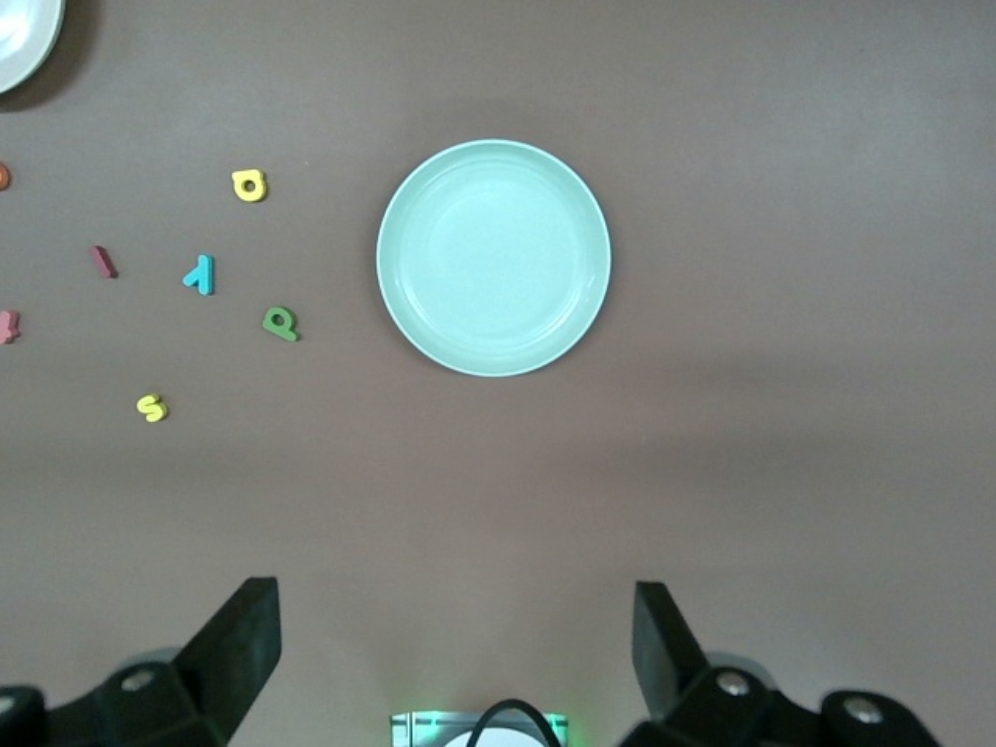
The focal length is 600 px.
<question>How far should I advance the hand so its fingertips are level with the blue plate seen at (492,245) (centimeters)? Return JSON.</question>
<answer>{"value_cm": 38.1}</answer>
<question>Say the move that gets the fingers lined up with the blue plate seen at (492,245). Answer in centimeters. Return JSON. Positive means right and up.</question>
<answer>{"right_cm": 0.6, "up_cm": 13.1}</answer>
